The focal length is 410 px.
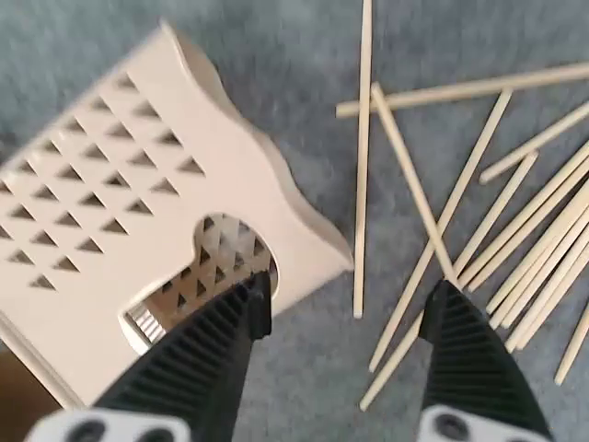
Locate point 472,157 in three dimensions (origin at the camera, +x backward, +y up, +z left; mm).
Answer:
(-251, 38, -102)

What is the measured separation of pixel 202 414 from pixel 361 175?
0.195 meters

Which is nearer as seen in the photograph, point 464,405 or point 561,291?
point 464,405

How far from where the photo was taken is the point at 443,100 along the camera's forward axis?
0.251m

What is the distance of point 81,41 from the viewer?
0.260m

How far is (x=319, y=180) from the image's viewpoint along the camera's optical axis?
261 mm

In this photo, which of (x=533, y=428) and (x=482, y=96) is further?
(x=482, y=96)

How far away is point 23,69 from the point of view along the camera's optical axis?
0.264 m

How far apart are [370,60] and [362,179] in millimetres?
71

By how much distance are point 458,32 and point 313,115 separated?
9.8 centimetres

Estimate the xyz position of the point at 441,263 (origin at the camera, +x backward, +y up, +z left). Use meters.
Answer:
(-0.261, -0.027, -0.086)

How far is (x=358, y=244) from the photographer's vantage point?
0.862 ft

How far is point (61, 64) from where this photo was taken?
262mm

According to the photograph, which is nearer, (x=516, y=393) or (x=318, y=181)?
(x=516, y=393)

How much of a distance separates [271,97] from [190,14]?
0.231 feet

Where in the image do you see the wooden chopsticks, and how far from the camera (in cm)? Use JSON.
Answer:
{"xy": [541, 243], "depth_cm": 25.4}

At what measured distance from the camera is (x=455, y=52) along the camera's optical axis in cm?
24.7

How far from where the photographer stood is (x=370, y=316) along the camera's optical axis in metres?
0.271
